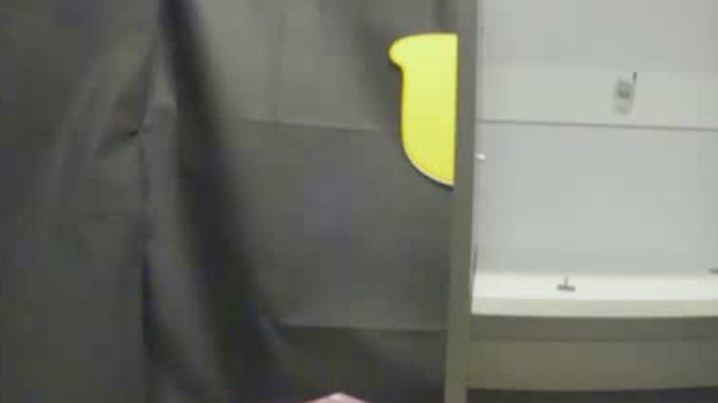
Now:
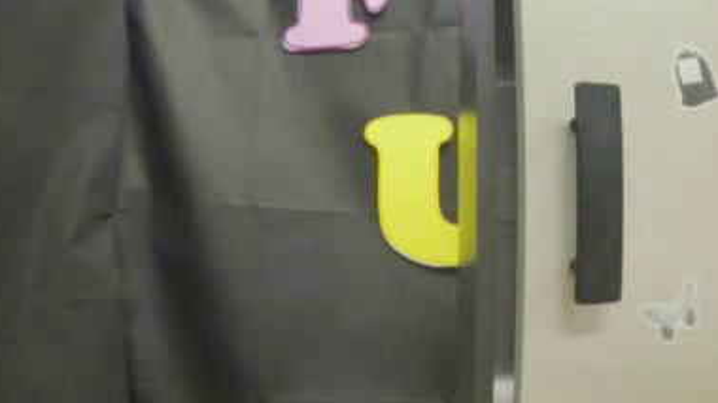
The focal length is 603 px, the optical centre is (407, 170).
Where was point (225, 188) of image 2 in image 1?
[250, 105]
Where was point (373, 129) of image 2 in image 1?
[398, 49]
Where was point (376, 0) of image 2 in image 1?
out of view
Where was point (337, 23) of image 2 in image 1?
out of view
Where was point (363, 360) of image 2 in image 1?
[380, 280]
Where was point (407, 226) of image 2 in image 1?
[428, 143]
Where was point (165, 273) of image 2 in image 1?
[188, 191]
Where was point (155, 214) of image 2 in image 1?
[181, 134]
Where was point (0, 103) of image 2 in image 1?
[29, 21]
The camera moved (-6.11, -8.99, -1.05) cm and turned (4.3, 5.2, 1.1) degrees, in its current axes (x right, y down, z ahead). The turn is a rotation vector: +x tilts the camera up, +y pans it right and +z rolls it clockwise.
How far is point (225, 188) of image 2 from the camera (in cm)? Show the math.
In image 1: (250, 105)
Lens distortion: too large to triangulate
Depth by eye: about 116.9 cm
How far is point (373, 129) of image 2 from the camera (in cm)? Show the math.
In image 1: (398, 49)
Lens distortion: too large to triangulate
Depth by eye: about 121.4 cm
